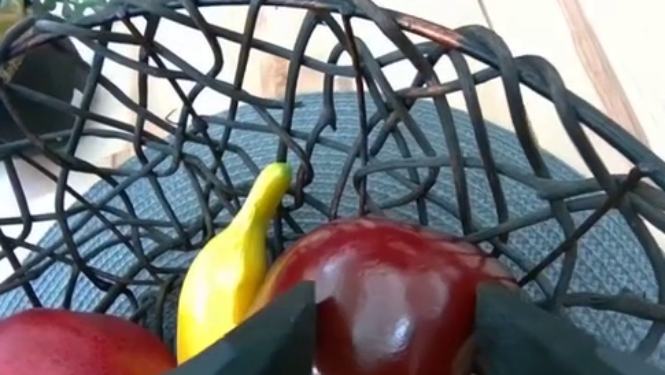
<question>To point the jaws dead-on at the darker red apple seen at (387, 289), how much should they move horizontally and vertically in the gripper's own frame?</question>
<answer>Left 3 mm, then up 8 mm.</answer>
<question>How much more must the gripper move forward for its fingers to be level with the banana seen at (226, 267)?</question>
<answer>Approximately 21 mm.</answer>
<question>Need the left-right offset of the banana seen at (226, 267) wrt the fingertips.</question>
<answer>Left 48 mm.</answer>
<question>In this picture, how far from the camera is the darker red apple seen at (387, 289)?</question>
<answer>Approximately 98 mm.</answer>
